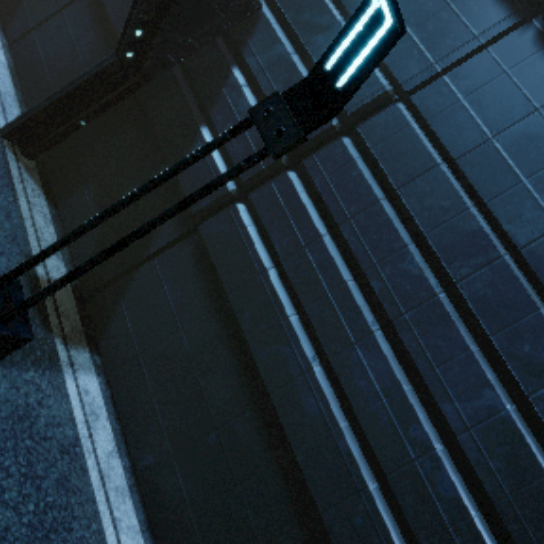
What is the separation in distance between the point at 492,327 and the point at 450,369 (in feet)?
2.33

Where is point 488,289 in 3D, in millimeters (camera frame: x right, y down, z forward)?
(2693, 179, 7495)

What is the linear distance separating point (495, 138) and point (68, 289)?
688cm

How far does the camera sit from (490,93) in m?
8.14

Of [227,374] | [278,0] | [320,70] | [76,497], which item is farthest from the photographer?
[278,0]

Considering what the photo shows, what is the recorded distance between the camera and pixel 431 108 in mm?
8429

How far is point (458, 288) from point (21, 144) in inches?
306

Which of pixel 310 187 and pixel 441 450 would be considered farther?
pixel 310 187

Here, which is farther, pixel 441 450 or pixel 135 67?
pixel 135 67

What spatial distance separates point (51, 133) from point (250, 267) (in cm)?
453

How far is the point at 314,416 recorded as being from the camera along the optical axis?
8048 mm

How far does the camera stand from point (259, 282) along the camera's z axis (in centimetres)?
870

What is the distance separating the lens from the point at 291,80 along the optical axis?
918cm

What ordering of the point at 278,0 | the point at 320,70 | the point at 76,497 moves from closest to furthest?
the point at 320,70 < the point at 76,497 < the point at 278,0

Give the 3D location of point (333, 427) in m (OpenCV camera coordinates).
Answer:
(0.79, 1.85, 7.93)

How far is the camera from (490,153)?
26.2 ft

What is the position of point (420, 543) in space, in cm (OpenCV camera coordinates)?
(169, 294, 732)

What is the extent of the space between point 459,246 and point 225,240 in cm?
337

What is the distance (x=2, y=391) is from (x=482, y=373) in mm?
5671

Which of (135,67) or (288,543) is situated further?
(135,67)

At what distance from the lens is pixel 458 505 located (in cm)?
723

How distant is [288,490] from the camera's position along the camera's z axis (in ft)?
27.0

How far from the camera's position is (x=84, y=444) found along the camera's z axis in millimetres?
8522
